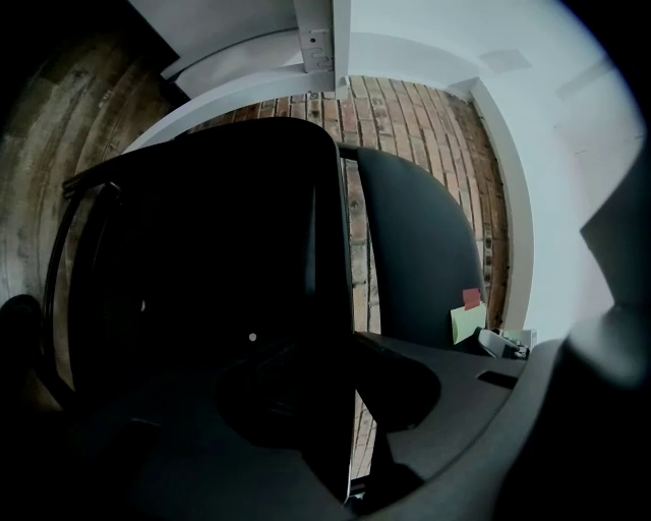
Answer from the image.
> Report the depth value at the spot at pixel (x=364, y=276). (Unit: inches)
16.7 inches
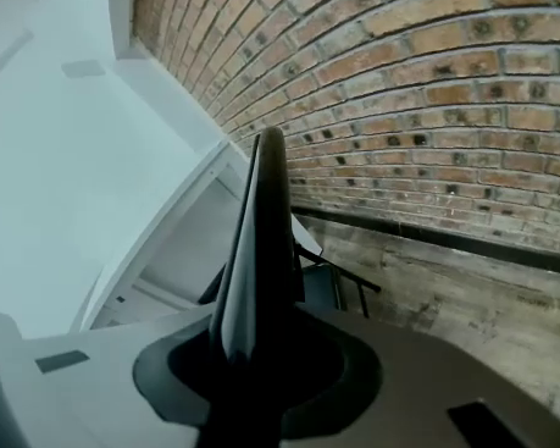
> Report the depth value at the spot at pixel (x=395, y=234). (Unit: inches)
29.6 inches
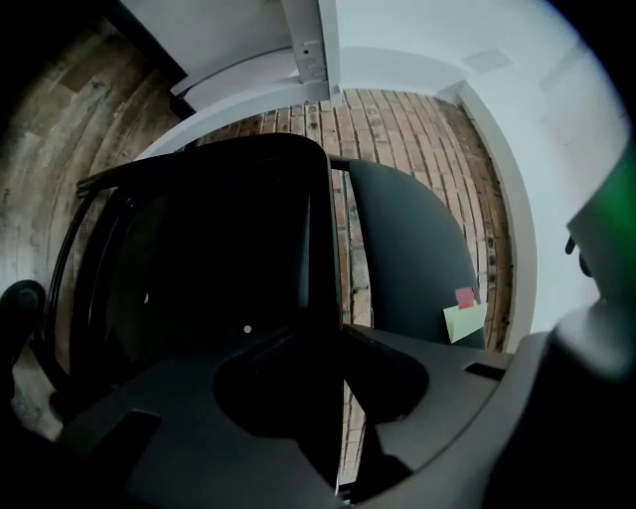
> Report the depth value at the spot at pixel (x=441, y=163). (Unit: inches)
15.4 inches
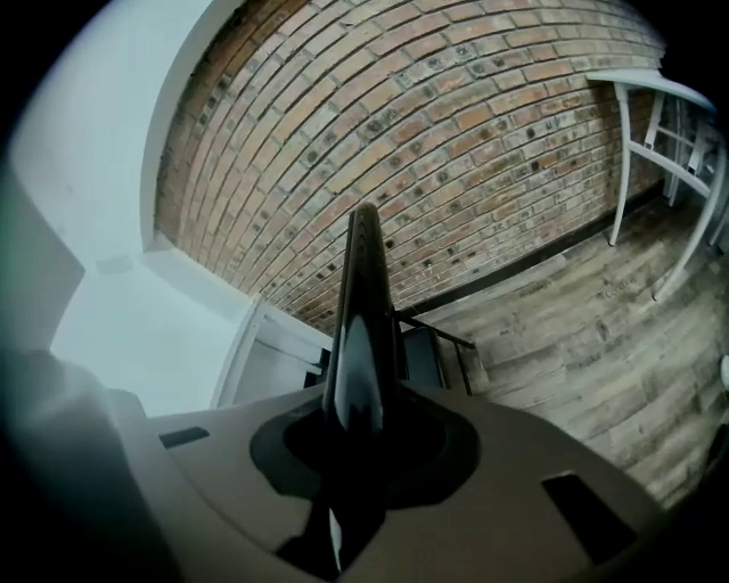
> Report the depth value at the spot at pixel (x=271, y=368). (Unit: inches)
38.8 inches
